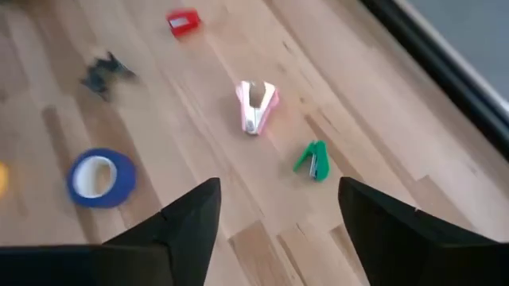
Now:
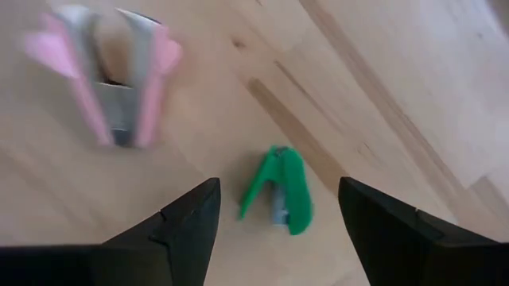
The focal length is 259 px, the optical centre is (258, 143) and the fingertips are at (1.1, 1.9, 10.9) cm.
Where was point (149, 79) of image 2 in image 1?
[267, 107]
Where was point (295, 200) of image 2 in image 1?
[320, 162]
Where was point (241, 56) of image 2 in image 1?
[303, 105]
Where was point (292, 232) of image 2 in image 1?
[318, 179]
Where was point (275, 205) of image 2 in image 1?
[311, 165]
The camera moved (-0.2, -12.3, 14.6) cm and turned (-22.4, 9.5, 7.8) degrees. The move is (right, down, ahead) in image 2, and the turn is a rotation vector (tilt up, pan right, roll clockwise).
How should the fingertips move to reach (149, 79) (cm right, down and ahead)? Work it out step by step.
In image 1: (267, 107)
Lens distortion: small
Without the rotation = (267, 107) rotated by (22.4, -9.5, -7.8) degrees = (208, -7)
Disparity in y = -7 − 79 = -86 px
Pixels from centre = -7 − 143 = -150 px
Depth = (focal length × move down − pixels from centre × move ahead) ÷ disparity = (259 × (-12.3) − (-150) × 14.6) ÷ (-86) = (-3185.7 − (-2190)) ÷ (-86) = -995.7 ÷ (-86) = 11.6 cm
Right of the camera = (x − centre x) × depth ÷ focal length = (149 − 258) × 11.6 ÷ 259 = -4.9 cm
Down from the camera = (y − centre y) × depth ÷ focal length = (79 − 143) × 11.6 ÷ 259 = -2.9 cm
From the fingertips = (right, down, depth) − fingertips = (-4.9, -2.9, 11.6) − (1.1, 1.9, 10.9) = (-6.0, -4.8, 0.7) cm
Between the fingers? no
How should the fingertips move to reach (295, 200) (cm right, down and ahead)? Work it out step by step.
In image 1: (320, 162)
Lens distortion: small
Without the rotation = (320, 162) rotated by (22.4, -9.5, -7.8) degrees = (273, 53)
Disparity in y = 53 − 200 = -147 px
Pixels from centre = 53 − 143 = -90 px
Depth = (focal length × move down − pixels from centre × move ahead) ÷ disparity = (259 × (-12.3) − (-90) × 14.6) ÷ (-147) = (-3185.7 − (-1314)) ÷ (-147) = -1871.7 ÷ (-147) = 12.7 cm
Right of the camera = (x − centre x) × depth ÷ focal length = (295 − 258) × 12.7 ÷ 259 = 1.8 cm
Down from the camera = (y − centre y) × depth ÷ focal length = (200 − 143) × 12.7 ÷ 259 = 2.8 cm
From the fingertips = (right, down, depth) − fingertips = (1.8, 2.8, 12.7) − (1.1, 1.9, 10.9) = (0.7, 0.9, 1.8) cm
Between the fingers? maybe
